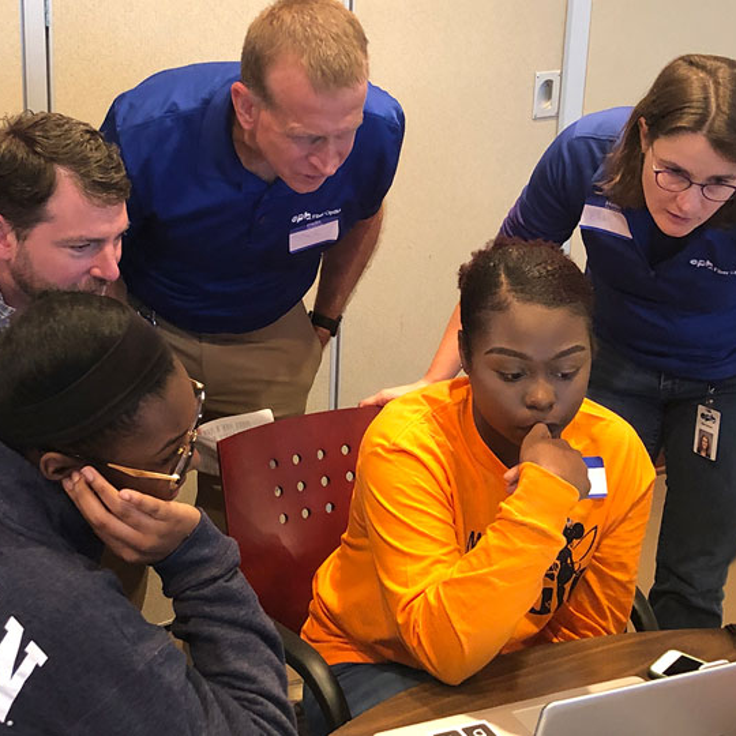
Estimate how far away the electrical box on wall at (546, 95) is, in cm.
342.0
